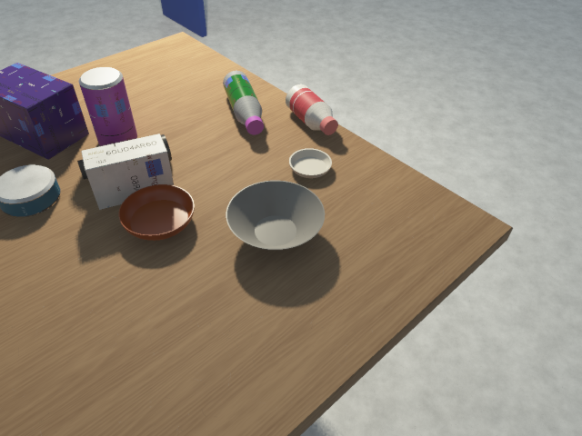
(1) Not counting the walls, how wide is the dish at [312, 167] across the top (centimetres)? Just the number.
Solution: 6.4
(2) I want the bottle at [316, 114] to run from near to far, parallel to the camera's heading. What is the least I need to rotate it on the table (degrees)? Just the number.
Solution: 32
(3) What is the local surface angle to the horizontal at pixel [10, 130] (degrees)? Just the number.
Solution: 90
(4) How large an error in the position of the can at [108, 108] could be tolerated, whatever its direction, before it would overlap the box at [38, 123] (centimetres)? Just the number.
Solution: 2.5
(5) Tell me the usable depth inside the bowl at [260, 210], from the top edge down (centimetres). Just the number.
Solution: 3.6
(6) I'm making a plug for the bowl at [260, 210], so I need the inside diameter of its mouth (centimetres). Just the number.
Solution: 13.2
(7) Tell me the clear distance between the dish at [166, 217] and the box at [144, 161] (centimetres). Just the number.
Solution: 0.5
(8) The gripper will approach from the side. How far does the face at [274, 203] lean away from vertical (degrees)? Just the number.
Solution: 47
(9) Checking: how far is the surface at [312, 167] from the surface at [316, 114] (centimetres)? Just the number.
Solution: 10.5
